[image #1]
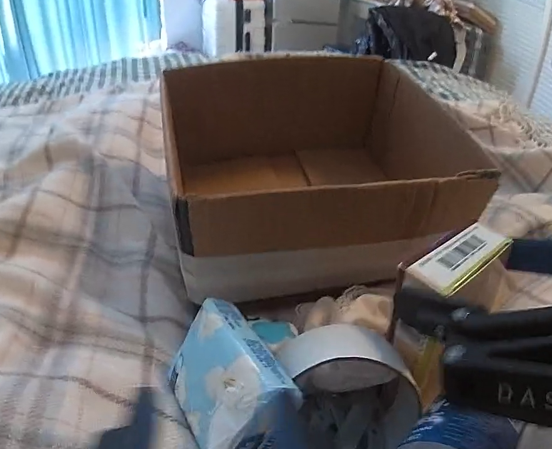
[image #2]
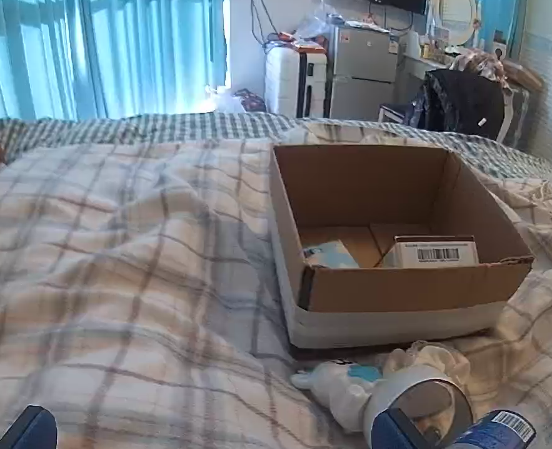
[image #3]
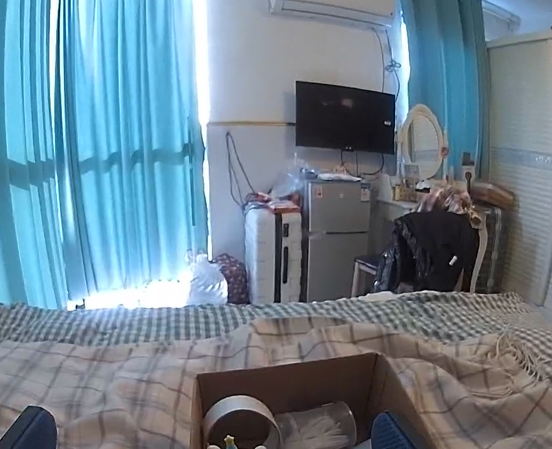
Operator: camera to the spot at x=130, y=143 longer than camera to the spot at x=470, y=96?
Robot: no
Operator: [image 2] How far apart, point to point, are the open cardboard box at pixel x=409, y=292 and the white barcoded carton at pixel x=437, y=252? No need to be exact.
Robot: The distance from the open cardboard box at pixel x=409, y=292 to the white barcoded carton at pixel x=437, y=252 is 4 centimetres.
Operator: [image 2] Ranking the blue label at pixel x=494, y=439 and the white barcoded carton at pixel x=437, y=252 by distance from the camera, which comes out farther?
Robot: When the blue label at pixel x=494, y=439 and the white barcoded carton at pixel x=437, y=252 are compared by camera distance, the farther is the white barcoded carton.
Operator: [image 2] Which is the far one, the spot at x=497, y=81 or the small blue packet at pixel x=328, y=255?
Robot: Looking at the spot at x=497, y=81 and the small blue packet at pixel x=328, y=255, the one further back is the spot at x=497, y=81.
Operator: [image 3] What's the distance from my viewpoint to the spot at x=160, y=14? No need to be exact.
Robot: From where the picture was taken, the spot at x=160, y=14 is about 225 centimetres away.
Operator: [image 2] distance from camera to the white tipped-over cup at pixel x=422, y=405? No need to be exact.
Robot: The photo places the white tipped-over cup at pixel x=422, y=405 at a depth of 24 centimetres.
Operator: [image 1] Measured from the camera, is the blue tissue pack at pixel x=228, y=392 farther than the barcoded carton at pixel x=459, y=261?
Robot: no
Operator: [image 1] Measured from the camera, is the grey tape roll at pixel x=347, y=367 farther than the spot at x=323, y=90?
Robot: no
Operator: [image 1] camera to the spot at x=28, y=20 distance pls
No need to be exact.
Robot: The distance between the lens and the spot at x=28, y=20 is 174 centimetres.
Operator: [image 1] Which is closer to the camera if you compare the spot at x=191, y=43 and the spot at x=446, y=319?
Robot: Comparing the spot at x=191, y=43 and the spot at x=446, y=319, the smaller distance from the camera belongs to the spot at x=446, y=319.
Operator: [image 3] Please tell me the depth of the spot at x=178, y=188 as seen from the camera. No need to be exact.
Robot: Looking through the camera, the spot at x=178, y=188 is about 250 centimetres away.
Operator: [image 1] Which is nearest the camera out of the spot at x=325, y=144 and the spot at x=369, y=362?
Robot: Of the spot at x=325, y=144 and the spot at x=369, y=362, the shallower in depth is the spot at x=369, y=362.
